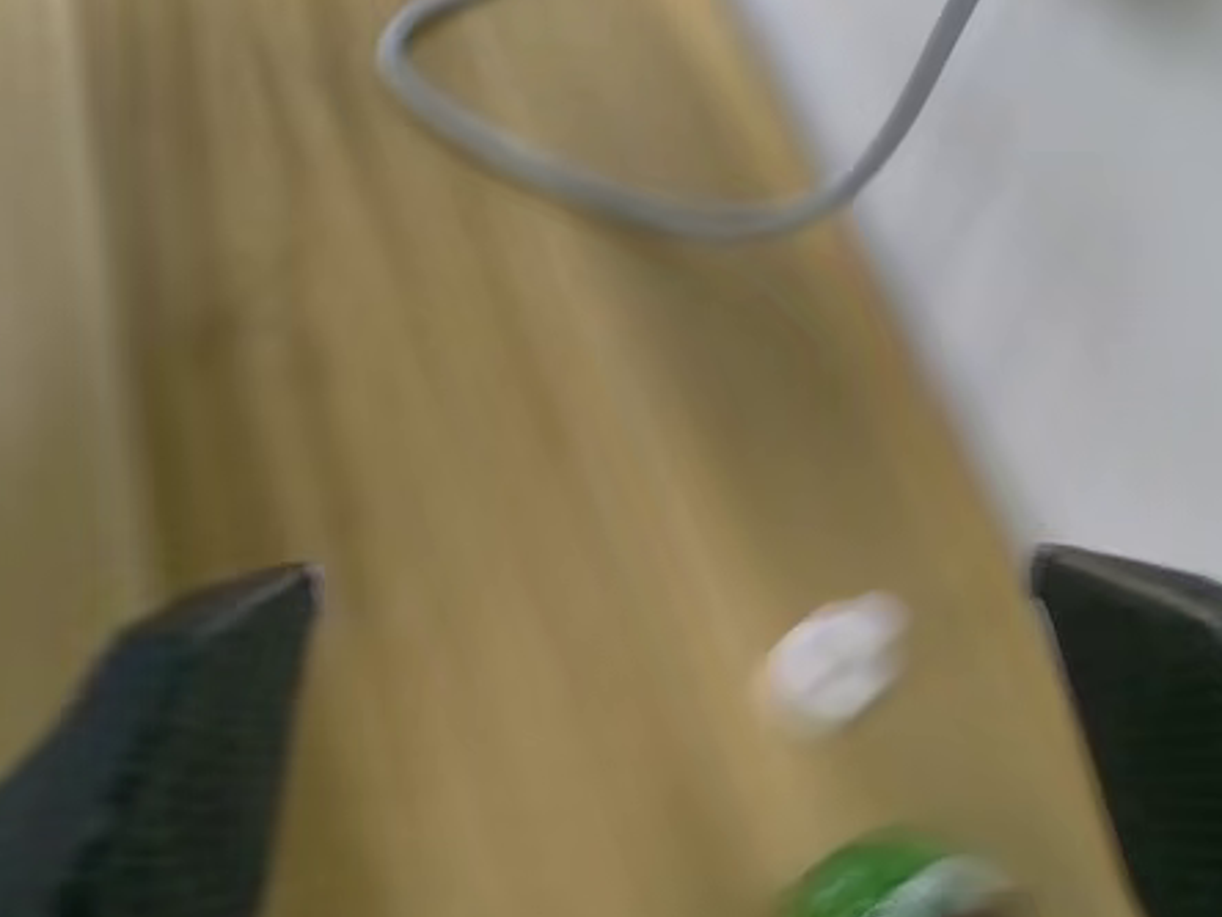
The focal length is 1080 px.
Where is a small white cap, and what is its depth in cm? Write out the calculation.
Location: (829, 670)
Endpoints: (807, 621), (873, 698)
Size in the image = √((873 − 807)² + (698 − 621)²) = 101 px
Actual size ≈ 2.6 cm
Distance from the camera = focal length × actual size / size in the image = 1080 × 2.6 / 101 = 27.8 cm
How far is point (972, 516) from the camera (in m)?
0.326
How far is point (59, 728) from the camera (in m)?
0.067
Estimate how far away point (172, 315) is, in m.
0.314
